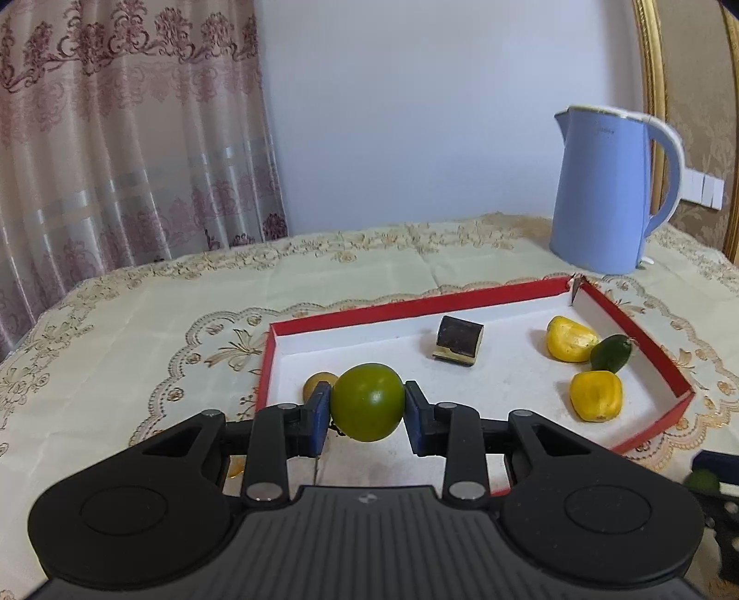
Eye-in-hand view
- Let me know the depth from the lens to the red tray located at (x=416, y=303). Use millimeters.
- about 311 millimeters
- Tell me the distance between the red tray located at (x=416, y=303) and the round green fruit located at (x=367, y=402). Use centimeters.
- about 19.2 centimeters
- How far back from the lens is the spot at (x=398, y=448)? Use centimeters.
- about 21.5 centimeters
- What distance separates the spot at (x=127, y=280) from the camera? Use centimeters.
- about 51.2 centimeters
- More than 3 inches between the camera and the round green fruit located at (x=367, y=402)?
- yes
